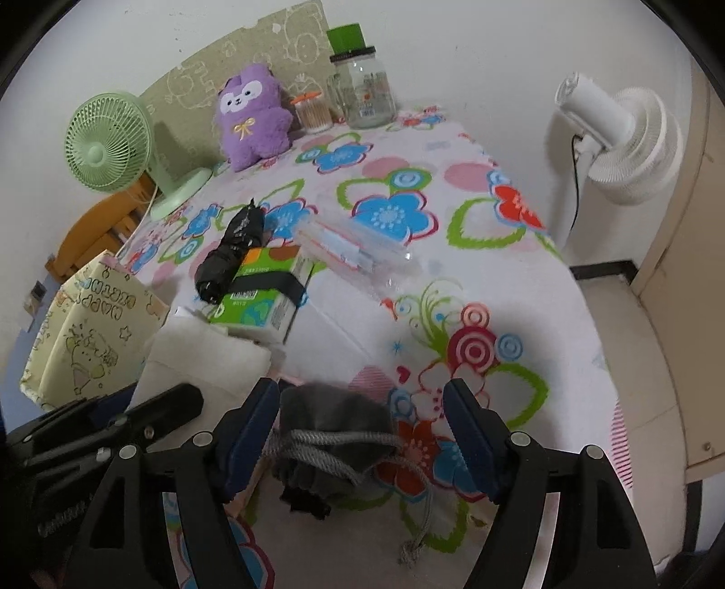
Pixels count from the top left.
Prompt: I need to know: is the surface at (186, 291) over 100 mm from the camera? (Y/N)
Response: Y

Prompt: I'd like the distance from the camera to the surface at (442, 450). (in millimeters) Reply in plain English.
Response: It's roughly 120 mm from the lens.

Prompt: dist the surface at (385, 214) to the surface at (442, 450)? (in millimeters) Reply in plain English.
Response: Around 189 mm.

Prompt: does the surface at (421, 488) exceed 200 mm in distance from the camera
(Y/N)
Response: N

